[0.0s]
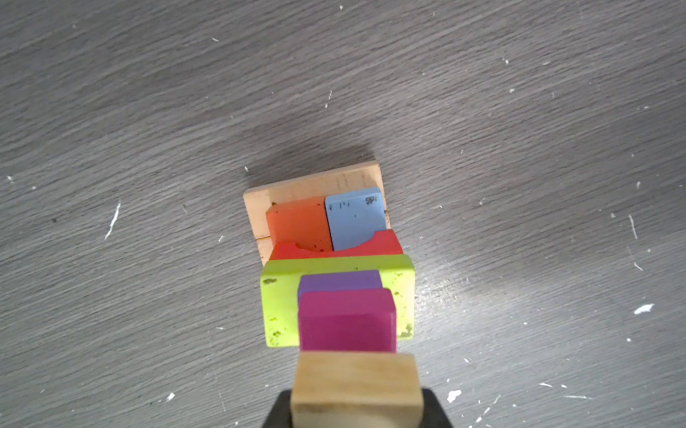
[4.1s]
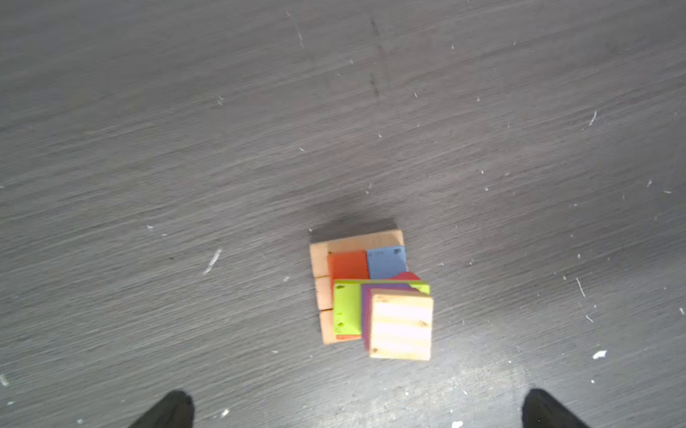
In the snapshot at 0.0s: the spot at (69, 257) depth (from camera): 0.21 metres
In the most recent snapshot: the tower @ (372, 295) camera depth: 0.17 metres
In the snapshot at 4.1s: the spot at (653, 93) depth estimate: 0.29 metres
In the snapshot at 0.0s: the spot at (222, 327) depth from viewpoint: 0.22 metres
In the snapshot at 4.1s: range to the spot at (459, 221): 0.29 metres
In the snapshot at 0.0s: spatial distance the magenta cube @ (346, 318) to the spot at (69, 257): 0.19 metres
